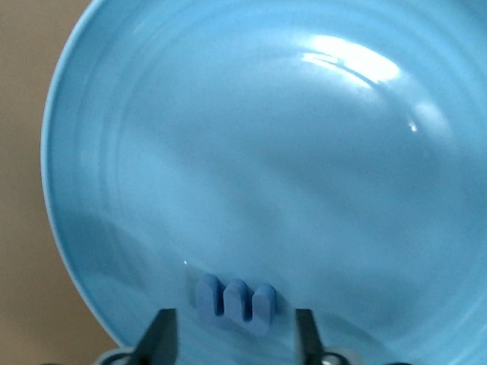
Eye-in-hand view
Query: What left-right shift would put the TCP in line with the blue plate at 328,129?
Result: right 1.4 in
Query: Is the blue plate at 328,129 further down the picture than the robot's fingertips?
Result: no
